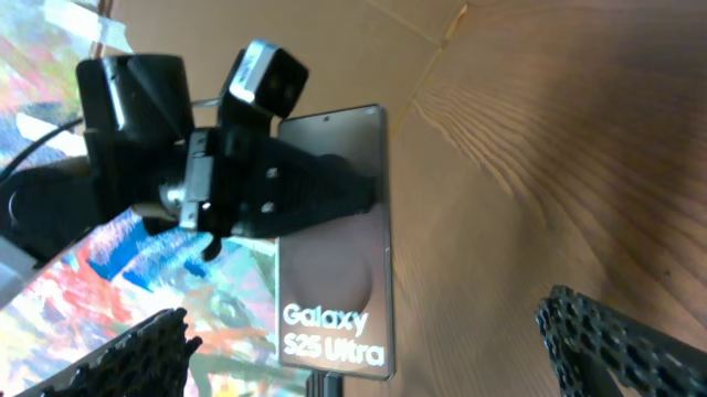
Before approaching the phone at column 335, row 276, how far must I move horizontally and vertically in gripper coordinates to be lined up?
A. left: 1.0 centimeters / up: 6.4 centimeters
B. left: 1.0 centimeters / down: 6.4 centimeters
B

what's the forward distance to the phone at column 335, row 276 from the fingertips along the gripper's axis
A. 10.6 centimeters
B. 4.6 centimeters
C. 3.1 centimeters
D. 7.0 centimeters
A

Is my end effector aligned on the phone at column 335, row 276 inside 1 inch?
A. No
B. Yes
A

